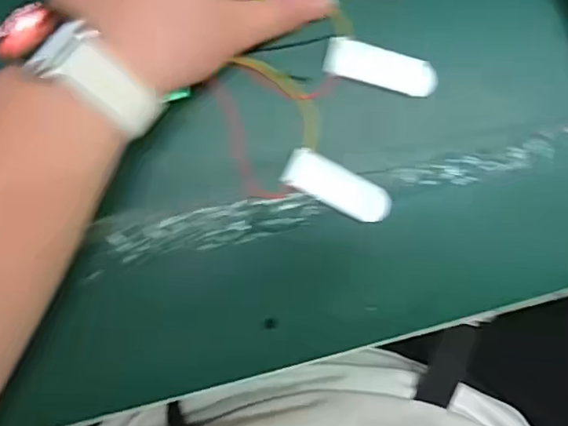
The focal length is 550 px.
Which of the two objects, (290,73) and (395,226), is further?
(395,226)

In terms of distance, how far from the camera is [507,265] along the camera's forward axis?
0.334 m

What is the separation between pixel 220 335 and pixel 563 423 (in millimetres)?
284

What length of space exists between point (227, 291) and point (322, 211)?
0.069 meters

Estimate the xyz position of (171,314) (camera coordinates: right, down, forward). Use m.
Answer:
(-0.060, 0.055, 0.309)

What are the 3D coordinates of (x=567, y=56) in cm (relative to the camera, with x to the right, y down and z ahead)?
(16.8, -9.2, 30.9)

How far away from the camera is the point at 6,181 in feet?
0.771

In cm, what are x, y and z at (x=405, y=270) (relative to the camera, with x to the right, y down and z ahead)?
(7.7, 3.6, 34.1)

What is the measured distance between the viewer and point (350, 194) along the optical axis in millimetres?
307

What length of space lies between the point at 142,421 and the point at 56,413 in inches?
3.55

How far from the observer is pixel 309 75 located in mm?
302

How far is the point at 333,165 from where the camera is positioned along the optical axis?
0.305 meters

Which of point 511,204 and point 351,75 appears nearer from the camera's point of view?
point 351,75

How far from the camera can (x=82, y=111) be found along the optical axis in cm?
23.9

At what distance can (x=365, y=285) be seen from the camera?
33.8 centimetres

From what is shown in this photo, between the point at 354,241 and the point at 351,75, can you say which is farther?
the point at 354,241

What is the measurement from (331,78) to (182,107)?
3.24 inches

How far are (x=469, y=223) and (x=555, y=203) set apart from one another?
0.173 feet

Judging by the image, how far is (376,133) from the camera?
1.003 feet

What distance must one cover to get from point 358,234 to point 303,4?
0.454 ft

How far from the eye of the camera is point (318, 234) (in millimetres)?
331
